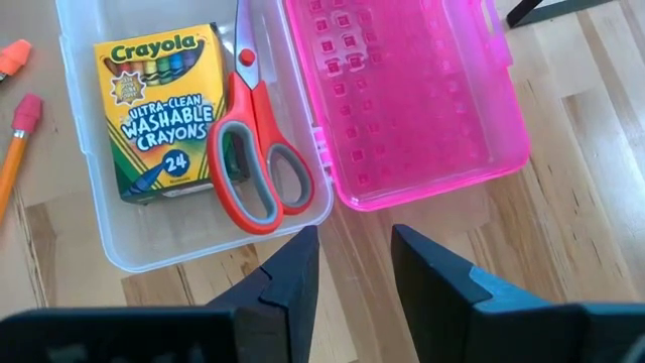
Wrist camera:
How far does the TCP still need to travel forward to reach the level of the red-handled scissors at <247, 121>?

10.1 centimeters.

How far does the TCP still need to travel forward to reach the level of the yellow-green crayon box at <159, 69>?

11.5 centimeters.

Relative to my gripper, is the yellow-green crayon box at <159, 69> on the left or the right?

Left.

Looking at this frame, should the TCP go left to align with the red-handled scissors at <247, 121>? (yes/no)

Yes.

